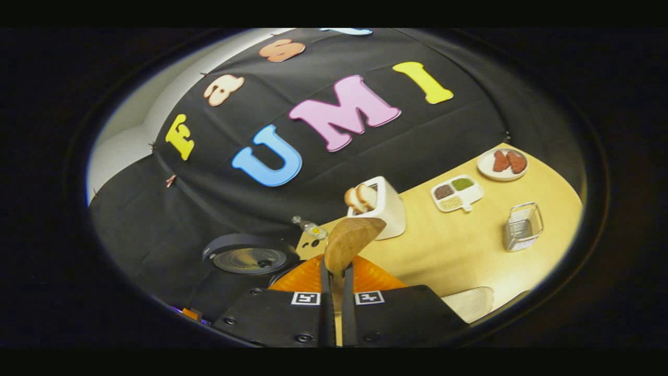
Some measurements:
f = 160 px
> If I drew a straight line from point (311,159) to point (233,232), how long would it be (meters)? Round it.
~0.72 meters.
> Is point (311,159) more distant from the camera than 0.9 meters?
No.
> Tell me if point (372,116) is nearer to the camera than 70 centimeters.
Yes.
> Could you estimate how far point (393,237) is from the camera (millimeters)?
~466 millimeters.
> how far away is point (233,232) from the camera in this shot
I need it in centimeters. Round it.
~83 centimeters.
